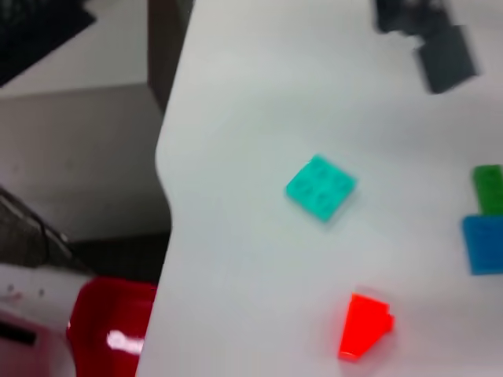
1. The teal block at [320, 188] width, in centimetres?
3.2 cm
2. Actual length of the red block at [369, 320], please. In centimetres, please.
2.9 cm
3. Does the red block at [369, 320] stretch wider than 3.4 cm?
No
